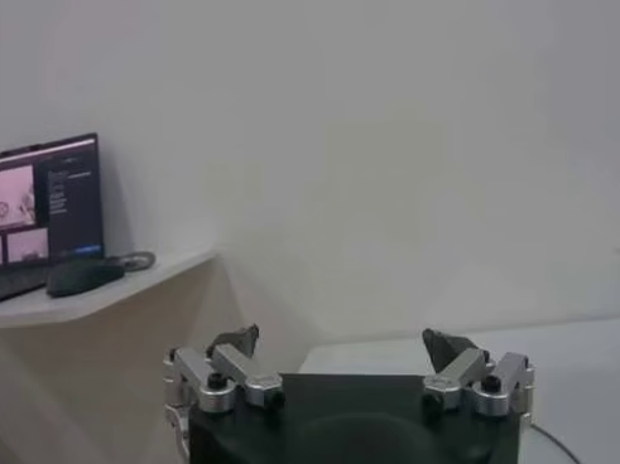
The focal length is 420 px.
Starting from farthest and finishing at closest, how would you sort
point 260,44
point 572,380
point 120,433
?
1. point 120,433
2. point 260,44
3. point 572,380

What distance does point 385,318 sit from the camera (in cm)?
74.5

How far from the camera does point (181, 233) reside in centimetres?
83.7

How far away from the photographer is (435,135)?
68.3 centimetres

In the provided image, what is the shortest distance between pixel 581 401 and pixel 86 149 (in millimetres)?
909

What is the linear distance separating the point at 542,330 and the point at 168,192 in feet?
2.34

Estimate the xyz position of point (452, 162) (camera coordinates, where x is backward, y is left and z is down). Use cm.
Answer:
(-68.1, -23.7, -11.6)

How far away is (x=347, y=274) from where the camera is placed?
2.474ft

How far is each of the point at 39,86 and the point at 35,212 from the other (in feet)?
0.87

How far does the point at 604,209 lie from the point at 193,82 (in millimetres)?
741

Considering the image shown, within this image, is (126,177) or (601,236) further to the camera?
(126,177)

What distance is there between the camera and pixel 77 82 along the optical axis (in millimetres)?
857

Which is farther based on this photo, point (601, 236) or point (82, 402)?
point (82, 402)

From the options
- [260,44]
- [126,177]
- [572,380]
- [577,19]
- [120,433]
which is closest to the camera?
[572,380]

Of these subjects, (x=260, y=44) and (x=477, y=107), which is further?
(x=260, y=44)

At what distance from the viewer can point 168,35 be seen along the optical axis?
79.1 centimetres

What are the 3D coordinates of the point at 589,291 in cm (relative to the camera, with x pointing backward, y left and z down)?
(-64.9, -45.2, 9.7)

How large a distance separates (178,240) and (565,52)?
2.461 ft

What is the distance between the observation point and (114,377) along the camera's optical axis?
3.072 feet

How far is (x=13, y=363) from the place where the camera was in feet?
3.31

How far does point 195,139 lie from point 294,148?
0.20 metres

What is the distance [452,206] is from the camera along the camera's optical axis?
2.262 ft

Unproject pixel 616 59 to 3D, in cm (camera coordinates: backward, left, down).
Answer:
(-60.2, -46.2, -25.9)
